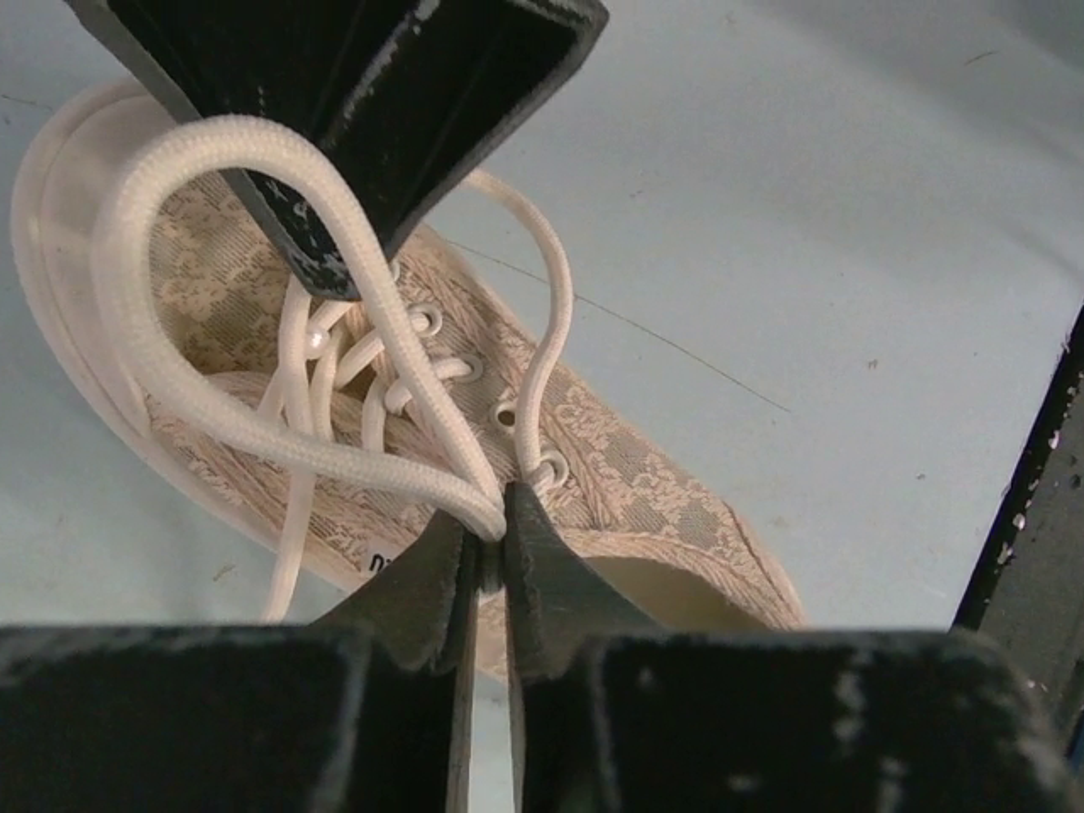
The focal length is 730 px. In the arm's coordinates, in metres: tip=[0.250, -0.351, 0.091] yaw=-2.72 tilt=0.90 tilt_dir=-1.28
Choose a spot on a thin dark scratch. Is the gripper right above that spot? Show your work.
Thin dark scratch: pixel (636, 326)
Going straight down, the gripper lands at: (453, 465)
Error right in the image ≈ 0.059 m
Error up in the image ≈ 0.045 m
Image right, in the arm's axes = (cos(yaw), sin(yaw)) = (cos(-2.72), sin(-2.72)) = (-0.912, -0.409)
Image up, in the arm's axes = (-sin(yaw), cos(yaw)) = (0.409, -0.912)
Move = error right · image right + error up · image up = 0.059 · (-0.912, -0.409) + 0.045 · (0.409, -0.912) = (-0.035, -0.065) m
Target = tip + move = (0.250, -0.351) + (-0.035, -0.065) = (0.215, -0.416) m
Length of the move = √((-0.035)² + (-0.065)²) = 0.074 m
Lined up (within 0.02 m)? 0.074 ≥ 0.02, so no
